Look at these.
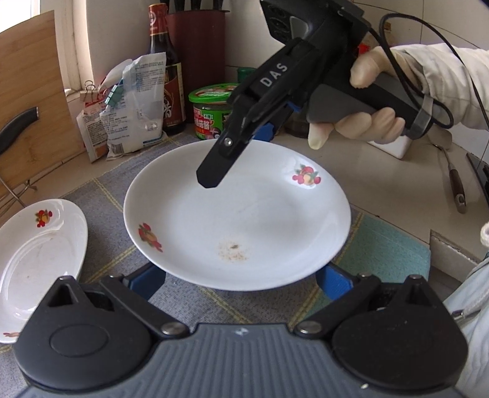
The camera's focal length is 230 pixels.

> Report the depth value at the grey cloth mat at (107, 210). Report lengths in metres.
0.242 meters
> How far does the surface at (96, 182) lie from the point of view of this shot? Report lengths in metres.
0.283 meters
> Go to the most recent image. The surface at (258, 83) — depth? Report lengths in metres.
0.112 meters
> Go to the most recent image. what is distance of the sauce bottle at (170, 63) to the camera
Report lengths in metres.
0.318 meters
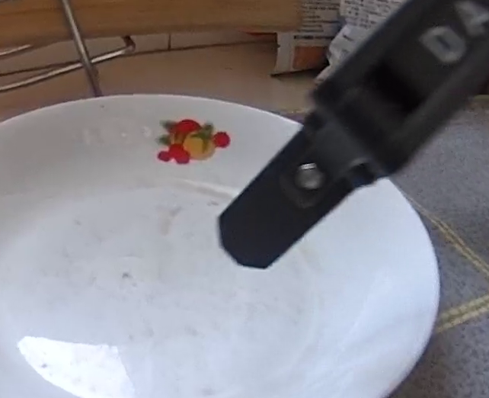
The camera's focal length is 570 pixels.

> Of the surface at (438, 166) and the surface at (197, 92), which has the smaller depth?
the surface at (438, 166)
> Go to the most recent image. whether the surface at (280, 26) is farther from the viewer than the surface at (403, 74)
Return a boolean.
true
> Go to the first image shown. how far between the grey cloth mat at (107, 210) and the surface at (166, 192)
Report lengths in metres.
0.113 meters
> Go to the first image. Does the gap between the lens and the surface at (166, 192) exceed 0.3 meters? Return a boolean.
false
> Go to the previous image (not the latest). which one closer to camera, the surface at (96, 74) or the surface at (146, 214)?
the surface at (146, 214)
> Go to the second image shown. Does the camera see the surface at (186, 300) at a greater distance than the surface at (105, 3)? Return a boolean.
false
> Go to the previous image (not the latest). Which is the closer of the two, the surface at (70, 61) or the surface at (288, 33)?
the surface at (288, 33)
